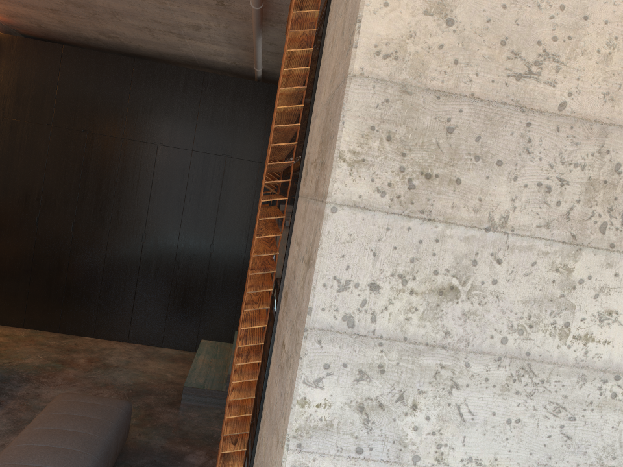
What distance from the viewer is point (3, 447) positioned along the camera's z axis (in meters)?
3.68

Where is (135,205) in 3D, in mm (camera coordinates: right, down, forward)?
(-1882, -295, 6157)

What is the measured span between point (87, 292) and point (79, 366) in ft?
3.57

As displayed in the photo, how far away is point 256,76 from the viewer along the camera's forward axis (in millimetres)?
6301

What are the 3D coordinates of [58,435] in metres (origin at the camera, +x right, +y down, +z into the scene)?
(-1.39, 1.11, 3.17)

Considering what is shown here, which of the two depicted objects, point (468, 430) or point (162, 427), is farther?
point (162, 427)

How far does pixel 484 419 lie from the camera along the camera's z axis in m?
0.95

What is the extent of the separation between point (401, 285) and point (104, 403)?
333cm

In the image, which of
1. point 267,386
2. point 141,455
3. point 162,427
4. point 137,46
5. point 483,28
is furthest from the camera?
point 137,46

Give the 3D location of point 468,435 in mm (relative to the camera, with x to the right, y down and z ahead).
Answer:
(258, 333, 947)

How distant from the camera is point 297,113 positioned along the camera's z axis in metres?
1.69

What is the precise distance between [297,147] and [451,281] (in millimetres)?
1217

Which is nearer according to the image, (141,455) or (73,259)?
(141,455)

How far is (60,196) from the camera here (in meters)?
6.08

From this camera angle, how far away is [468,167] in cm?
91

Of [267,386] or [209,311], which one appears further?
[209,311]

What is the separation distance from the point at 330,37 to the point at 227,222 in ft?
16.5

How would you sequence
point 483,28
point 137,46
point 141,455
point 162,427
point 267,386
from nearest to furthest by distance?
point 483,28 < point 267,386 < point 141,455 < point 162,427 < point 137,46

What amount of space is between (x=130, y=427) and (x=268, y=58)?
3.55 metres

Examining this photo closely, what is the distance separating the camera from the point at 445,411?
94 cm

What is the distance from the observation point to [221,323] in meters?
6.34

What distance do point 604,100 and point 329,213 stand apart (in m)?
0.48

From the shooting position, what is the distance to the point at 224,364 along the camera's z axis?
18.3ft
